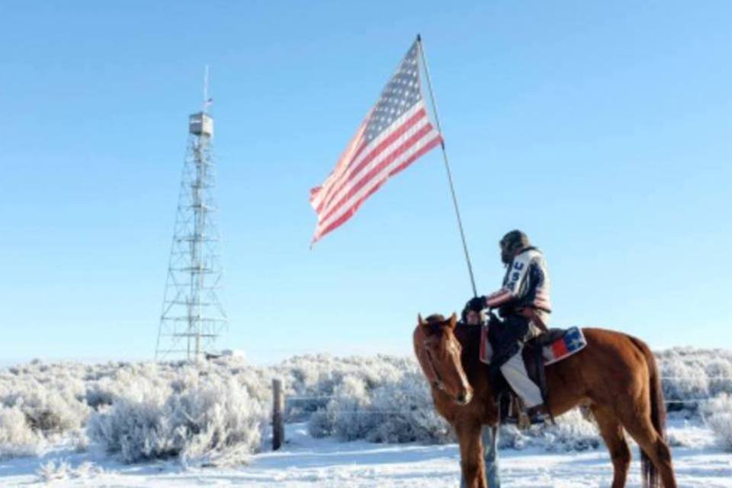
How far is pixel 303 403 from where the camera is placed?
660 inches

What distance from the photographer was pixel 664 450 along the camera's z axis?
598 centimetres

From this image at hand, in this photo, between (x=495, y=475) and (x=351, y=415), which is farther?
(x=351, y=415)

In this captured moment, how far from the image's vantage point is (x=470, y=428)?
593 centimetres

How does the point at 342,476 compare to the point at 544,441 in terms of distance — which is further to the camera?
the point at 544,441

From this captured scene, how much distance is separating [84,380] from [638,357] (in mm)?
24635

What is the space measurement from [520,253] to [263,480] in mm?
5052

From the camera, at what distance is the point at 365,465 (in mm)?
10430

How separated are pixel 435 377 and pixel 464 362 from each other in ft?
1.71

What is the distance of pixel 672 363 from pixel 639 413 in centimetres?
1405

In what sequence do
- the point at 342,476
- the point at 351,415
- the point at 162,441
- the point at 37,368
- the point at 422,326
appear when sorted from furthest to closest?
1. the point at 37,368
2. the point at 351,415
3. the point at 162,441
4. the point at 342,476
5. the point at 422,326

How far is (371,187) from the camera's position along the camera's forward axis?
8.87 meters

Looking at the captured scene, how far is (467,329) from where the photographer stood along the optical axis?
6.37 meters

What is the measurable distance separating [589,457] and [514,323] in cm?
516

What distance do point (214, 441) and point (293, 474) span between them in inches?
89.8

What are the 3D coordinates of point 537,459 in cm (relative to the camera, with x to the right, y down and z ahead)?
(251, 316, 1048)

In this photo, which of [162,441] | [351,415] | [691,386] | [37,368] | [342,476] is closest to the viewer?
[342,476]

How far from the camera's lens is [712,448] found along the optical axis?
1074 cm

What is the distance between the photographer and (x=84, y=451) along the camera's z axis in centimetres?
1230

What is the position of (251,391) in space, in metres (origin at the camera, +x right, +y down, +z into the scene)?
(-2.96, 3.80, 18.42)

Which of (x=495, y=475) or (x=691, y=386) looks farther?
(x=691, y=386)

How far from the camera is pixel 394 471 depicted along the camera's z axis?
9.78m

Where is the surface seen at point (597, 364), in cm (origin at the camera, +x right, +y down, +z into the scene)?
(199, 104, 615)
